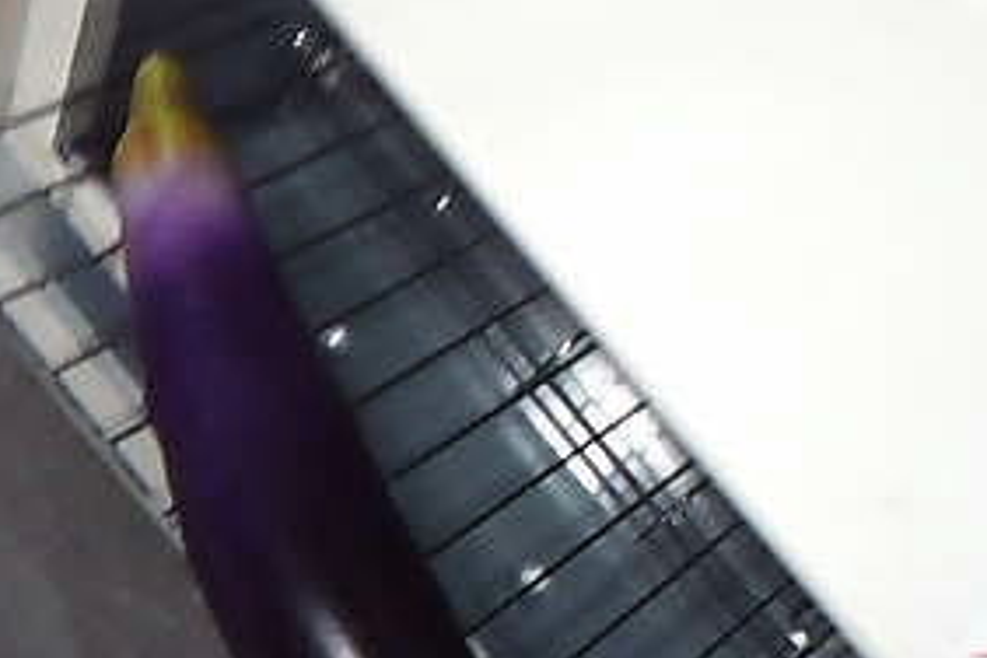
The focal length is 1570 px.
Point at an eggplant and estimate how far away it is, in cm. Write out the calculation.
Position in the image: (281, 477)
Edges: (172, 488), (345, 402)
Span in the image = √((345 - 172)² + (488 - 402)²) = 193 px
Actual span ≈ 4.4 cm
Depth = focal length × actual span / span in the image = 1570 × 4.4 / 193 = 35.8 cm
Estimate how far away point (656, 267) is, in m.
0.34
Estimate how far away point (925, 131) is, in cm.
40.0
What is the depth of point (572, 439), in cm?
51.4
